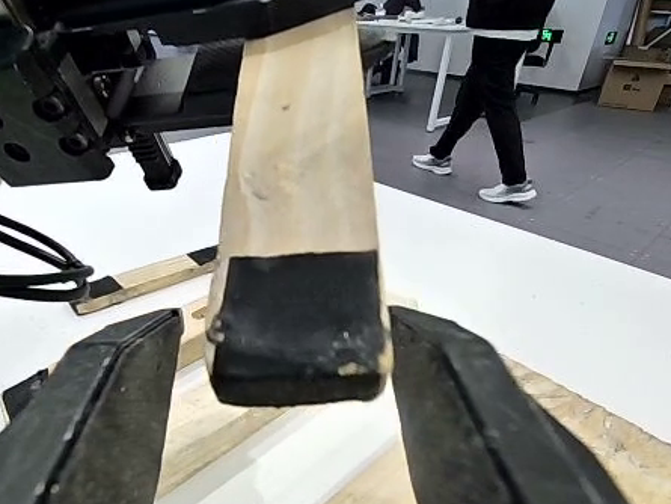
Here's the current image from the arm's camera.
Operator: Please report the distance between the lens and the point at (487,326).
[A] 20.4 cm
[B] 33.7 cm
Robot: [B] 33.7 cm
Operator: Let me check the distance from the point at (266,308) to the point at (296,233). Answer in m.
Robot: 0.019 m
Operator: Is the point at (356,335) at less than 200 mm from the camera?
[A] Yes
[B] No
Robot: [A] Yes
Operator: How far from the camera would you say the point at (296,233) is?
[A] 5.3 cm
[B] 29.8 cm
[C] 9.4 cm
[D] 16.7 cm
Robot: [C] 9.4 cm
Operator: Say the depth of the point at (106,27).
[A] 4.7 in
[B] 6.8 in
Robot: [A] 4.7 in
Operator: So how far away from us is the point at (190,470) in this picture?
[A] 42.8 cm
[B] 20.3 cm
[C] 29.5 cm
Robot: [B] 20.3 cm
